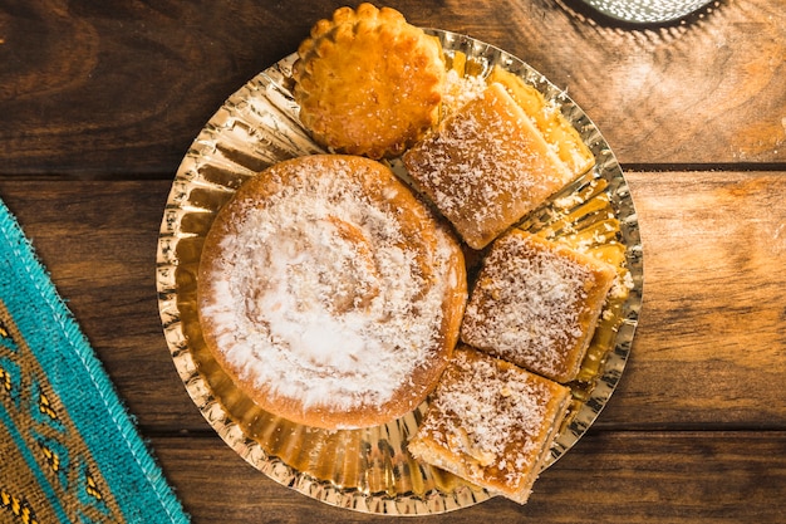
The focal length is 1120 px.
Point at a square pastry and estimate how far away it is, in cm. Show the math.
Location: (486, 166)
Edge pixels: (426, 194), (545, 141)
Size in the image = sqrt((545 - 426)^2 + (194 - 141)^2) = 130 px
True size: about 5.8 cm
Depth = focal length * true size / size in the image = 1120 * 5.8 / 130 = 50.0 cm
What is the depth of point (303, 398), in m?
0.519
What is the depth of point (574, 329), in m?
0.498
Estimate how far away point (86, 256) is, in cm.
55.8
